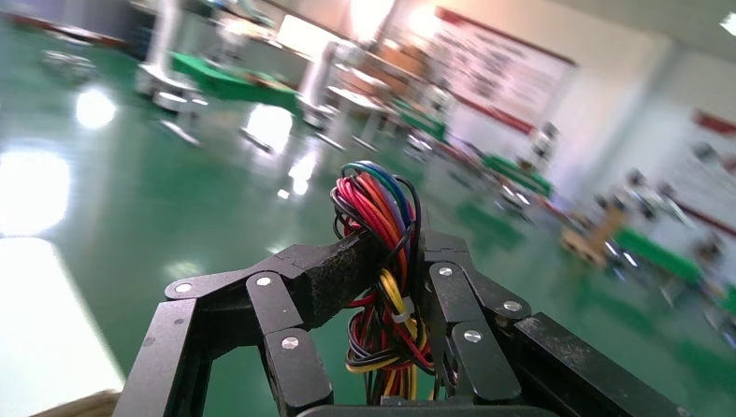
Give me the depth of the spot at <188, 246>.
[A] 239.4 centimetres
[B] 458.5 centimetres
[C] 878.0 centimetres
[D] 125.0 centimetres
A
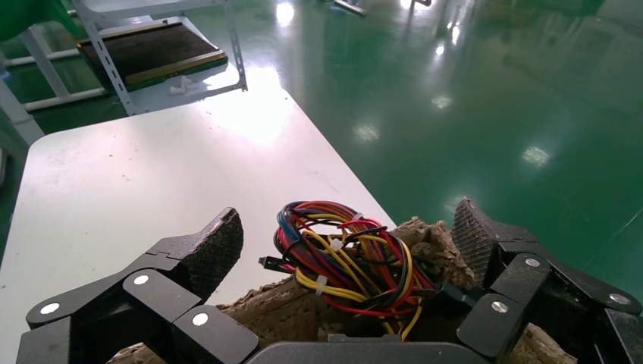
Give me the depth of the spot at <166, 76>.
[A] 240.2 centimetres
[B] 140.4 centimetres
B
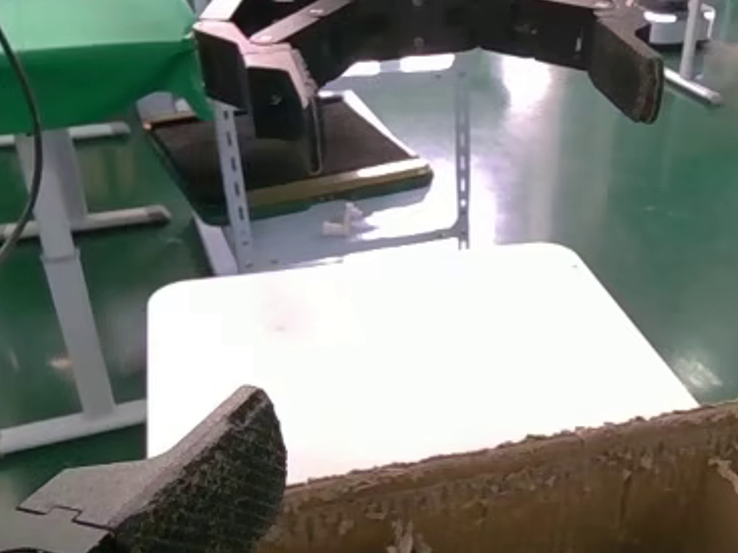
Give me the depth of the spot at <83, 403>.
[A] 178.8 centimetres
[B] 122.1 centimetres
A
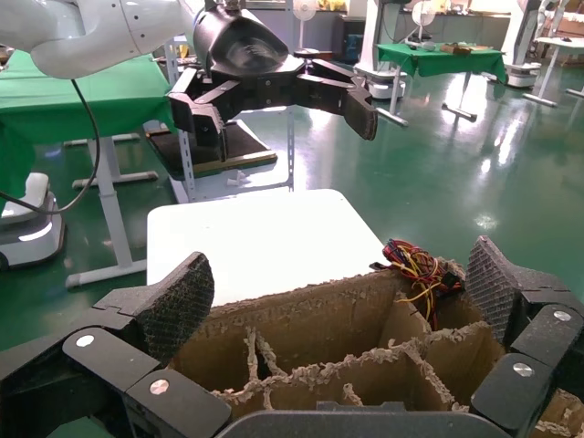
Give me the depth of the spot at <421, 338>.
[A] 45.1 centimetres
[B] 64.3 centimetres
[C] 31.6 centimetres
A
